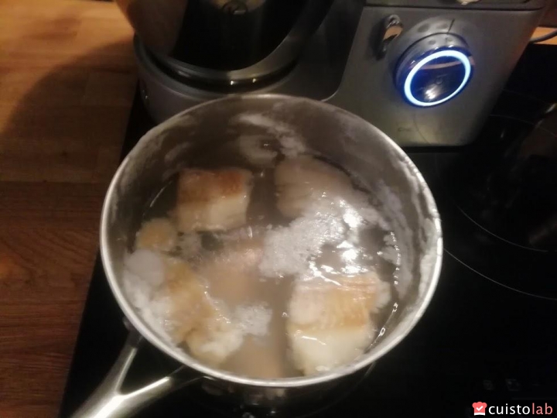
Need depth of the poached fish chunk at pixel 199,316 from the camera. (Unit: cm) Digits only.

53.0

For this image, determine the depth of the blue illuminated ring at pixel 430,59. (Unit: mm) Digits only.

558

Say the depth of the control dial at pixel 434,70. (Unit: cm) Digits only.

56.7

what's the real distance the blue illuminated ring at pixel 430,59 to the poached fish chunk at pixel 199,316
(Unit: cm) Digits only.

23.6

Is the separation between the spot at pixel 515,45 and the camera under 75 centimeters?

yes

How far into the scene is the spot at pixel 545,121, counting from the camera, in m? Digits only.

0.660

